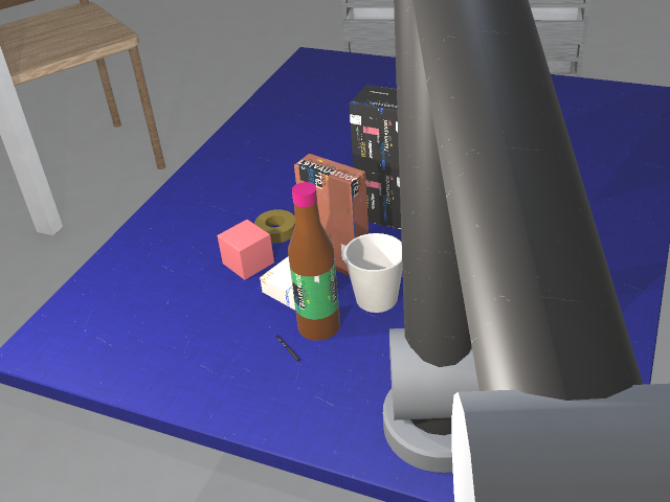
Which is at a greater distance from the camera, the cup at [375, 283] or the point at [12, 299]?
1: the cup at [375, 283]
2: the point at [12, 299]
2
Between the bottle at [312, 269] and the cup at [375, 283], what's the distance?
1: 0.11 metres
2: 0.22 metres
1
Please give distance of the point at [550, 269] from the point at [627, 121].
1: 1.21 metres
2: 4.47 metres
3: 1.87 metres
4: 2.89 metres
1
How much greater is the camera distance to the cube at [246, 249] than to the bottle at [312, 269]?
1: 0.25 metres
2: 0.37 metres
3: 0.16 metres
3
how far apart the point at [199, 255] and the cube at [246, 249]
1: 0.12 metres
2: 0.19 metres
1
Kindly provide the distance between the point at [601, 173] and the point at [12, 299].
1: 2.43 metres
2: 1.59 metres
2
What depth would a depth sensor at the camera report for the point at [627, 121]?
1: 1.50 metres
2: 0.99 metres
1
